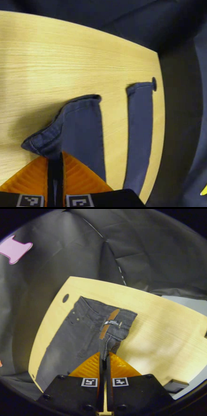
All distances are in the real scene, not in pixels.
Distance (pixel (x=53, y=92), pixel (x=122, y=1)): 59.3 cm
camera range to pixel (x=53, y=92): 19.3 cm
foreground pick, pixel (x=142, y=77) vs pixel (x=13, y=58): Pixel (x=13, y=58)
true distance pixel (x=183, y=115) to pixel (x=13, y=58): 67.0 cm
